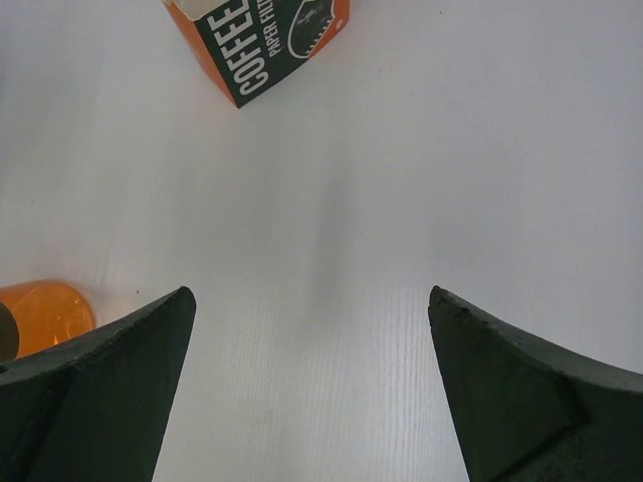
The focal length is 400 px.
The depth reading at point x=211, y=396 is 32.1 cm.
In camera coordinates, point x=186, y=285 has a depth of 33.2 cm.
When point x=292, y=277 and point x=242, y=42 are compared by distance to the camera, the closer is point x=242, y=42.
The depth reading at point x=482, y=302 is 32.3 cm.
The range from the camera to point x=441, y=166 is 33.7 cm.
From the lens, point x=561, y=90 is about 34.1 cm away.
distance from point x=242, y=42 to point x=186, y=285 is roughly 19.4 cm
